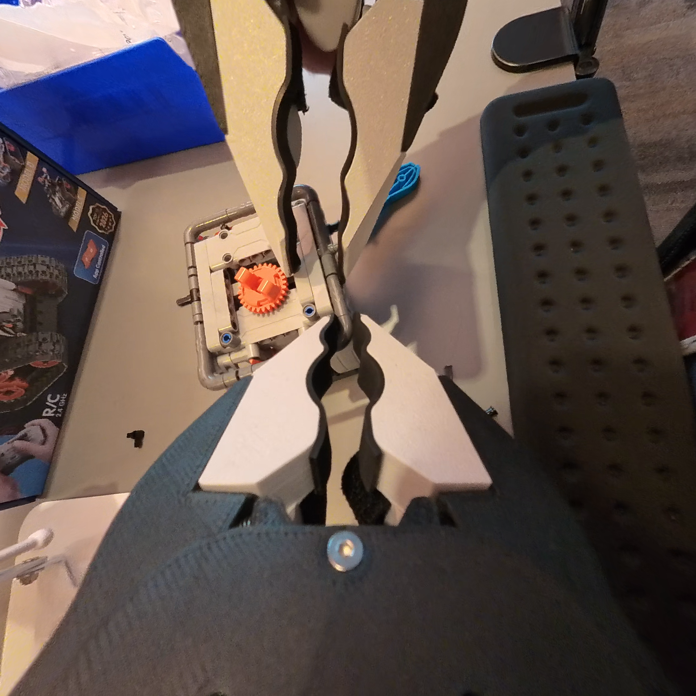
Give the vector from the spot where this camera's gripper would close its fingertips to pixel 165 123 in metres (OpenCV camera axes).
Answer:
(-0.195, -0.223, 0.160)

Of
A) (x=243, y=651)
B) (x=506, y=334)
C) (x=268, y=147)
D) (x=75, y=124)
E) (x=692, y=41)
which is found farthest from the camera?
(x=692, y=41)

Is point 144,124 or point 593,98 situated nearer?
point 593,98

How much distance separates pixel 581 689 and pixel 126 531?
7.4 cm

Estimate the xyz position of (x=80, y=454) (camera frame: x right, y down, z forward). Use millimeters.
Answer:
(-262, 104, 287)

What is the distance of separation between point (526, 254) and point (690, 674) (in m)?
0.25

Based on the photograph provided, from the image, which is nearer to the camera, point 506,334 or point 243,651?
point 243,651

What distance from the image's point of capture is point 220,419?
0.08 m

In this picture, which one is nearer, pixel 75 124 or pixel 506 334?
pixel 506 334

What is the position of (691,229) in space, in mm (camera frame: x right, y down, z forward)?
(214, -74, 182)

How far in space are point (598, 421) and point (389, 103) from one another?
0.21 meters

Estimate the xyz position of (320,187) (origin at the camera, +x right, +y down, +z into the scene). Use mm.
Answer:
(-28, -162, 294)

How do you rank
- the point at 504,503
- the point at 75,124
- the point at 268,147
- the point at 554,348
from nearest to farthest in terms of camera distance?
the point at 504,503
the point at 268,147
the point at 554,348
the point at 75,124

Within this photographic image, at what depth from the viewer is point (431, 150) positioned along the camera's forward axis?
0.28m

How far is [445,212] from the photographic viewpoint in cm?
25.8

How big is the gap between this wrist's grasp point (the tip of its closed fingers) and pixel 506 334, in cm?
13.7

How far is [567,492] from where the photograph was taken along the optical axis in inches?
7.09

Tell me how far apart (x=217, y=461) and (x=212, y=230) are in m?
0.17

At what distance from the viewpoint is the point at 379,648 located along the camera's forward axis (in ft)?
0.13

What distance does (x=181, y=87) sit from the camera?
27.4 centimetres

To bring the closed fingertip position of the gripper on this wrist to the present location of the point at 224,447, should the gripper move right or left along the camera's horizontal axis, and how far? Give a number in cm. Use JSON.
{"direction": "left", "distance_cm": 3.0}

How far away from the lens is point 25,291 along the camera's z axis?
264 mm

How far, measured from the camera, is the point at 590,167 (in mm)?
219

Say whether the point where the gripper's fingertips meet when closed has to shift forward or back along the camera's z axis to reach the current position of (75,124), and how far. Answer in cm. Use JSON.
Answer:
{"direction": "forward", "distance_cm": 15.7}

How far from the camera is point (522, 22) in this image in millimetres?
277

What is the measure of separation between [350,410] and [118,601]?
0.645 feet

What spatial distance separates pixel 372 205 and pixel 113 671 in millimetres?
145
